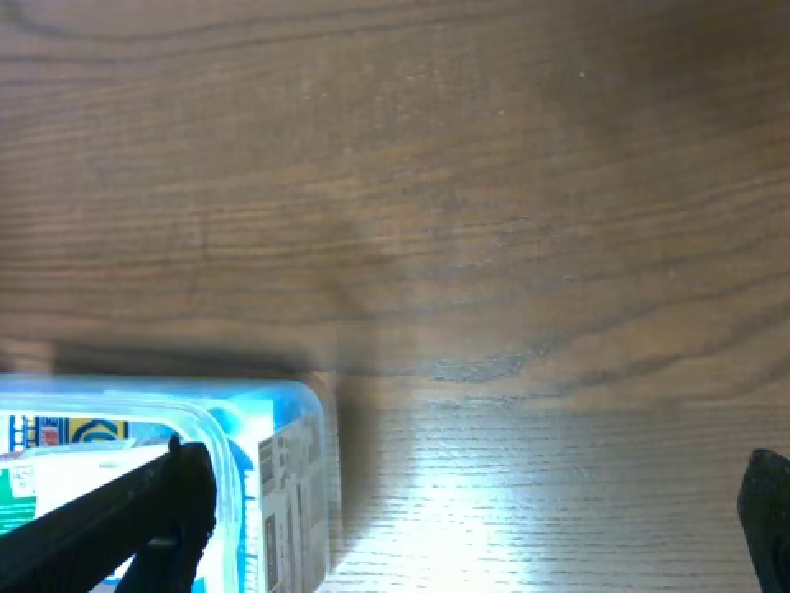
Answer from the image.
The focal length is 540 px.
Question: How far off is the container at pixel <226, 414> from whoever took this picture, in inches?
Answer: Roughly 8.8 inches

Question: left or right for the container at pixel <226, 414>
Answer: Left

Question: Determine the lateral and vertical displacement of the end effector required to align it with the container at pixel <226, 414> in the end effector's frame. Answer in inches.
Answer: 4.1 inches to the left; 2.6 inches down

